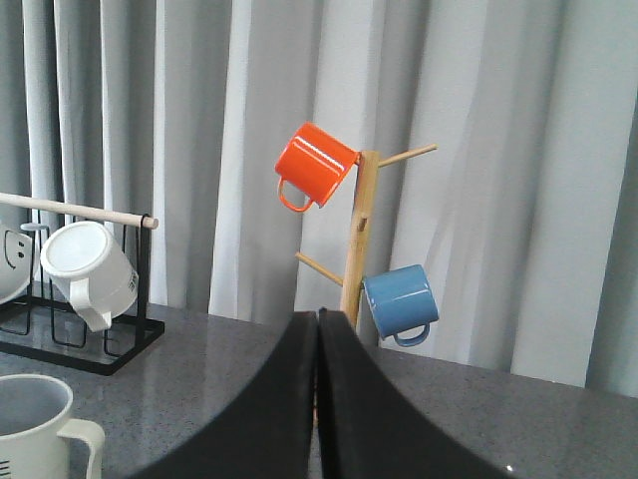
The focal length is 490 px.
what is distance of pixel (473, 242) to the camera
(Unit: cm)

Roughly 65.9 cm from the viewpoint.

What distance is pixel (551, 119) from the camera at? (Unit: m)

0.622 m from the camera.

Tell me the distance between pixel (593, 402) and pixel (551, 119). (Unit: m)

The distance is about 0.363 m.

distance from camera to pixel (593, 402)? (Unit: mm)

630 mm.

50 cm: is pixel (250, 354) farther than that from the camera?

yep

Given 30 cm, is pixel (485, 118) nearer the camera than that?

nope

